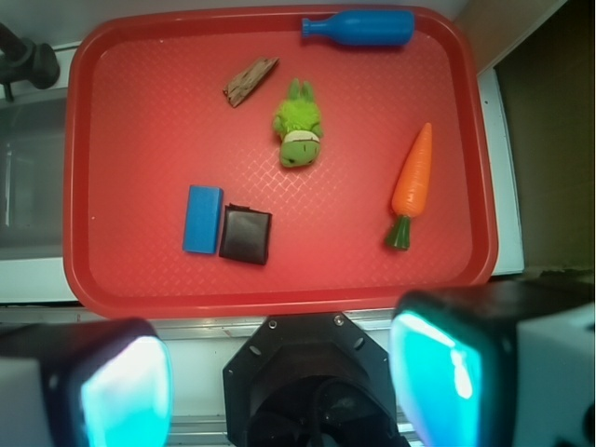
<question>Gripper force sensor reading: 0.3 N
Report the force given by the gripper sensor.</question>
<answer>0.3 N</answer>
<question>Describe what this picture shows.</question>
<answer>A red tray holding several small objects is seen from above, with parts of a gripper at the bottom of the view.</answer>
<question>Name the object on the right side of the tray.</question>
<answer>It is an orange carrot with a green top.</answer>
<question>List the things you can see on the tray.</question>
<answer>There is a blue bottle, a piece of wood, a green toy with long ears, a carrot, a blue block and a dark brown or black square object.</answer>
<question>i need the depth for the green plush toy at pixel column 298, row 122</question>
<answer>10.8in</answer>
